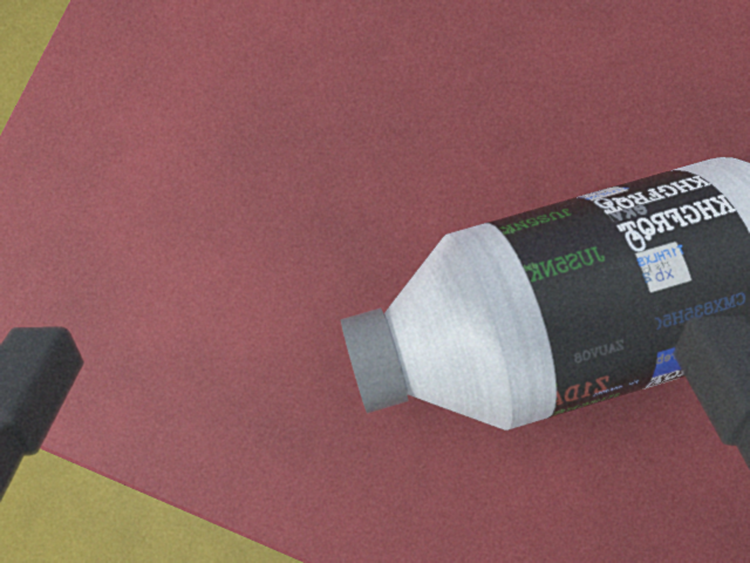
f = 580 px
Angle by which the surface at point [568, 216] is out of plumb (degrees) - 40°
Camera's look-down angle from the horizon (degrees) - 82°
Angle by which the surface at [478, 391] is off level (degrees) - 51°
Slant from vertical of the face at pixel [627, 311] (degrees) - 77°
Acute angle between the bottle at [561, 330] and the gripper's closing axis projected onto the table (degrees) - 15°
